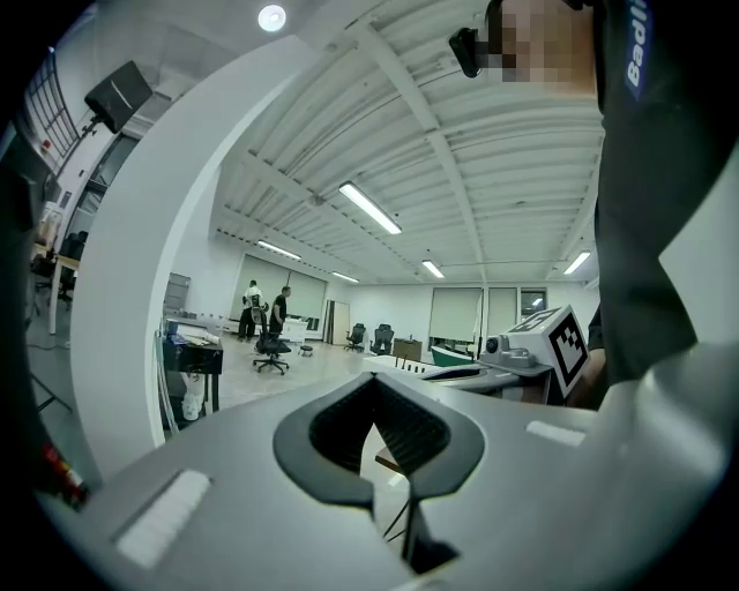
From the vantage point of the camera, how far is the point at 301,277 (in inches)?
192.13

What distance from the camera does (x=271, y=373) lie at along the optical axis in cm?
253.4

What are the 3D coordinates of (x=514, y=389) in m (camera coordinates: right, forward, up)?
(0.125, 0.114, -0.087)

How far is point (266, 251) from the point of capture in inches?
176.20

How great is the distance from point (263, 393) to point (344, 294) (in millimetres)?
3863

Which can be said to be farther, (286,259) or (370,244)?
(286,259)

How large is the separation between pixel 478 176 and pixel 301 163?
2124 millimetres

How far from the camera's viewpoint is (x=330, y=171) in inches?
76.31

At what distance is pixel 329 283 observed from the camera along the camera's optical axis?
5253 mm

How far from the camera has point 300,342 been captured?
5003 mm

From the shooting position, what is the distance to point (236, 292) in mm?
4095

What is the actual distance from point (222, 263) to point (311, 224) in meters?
3.050

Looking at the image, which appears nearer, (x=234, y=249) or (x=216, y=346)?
(x=216, y=346)

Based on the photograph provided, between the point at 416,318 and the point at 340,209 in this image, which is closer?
the point at 340,209

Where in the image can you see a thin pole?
(163, 387)

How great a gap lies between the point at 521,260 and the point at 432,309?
270.7cm

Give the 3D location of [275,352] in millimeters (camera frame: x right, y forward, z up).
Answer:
(-1637, 2650, -1070)

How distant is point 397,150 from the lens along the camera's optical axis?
1406mm
